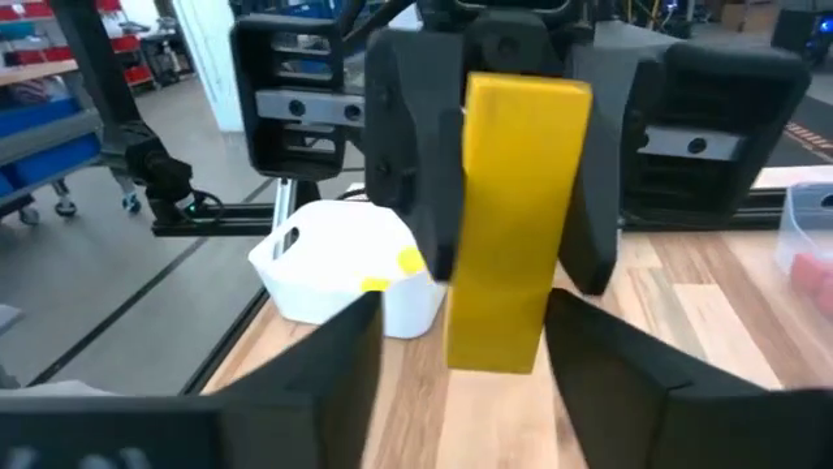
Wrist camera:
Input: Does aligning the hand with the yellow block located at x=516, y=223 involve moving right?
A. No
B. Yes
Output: B
